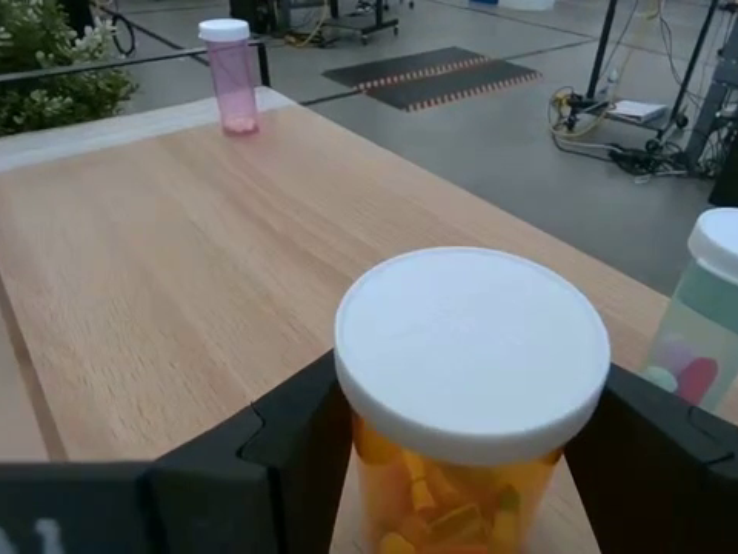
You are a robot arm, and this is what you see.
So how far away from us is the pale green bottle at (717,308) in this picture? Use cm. Around 11.5 centimetres
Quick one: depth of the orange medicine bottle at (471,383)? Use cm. Around 7.5 centimetres
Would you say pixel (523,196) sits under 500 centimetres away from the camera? Yes
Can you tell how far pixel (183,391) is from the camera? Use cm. Around 15.1 centimetres
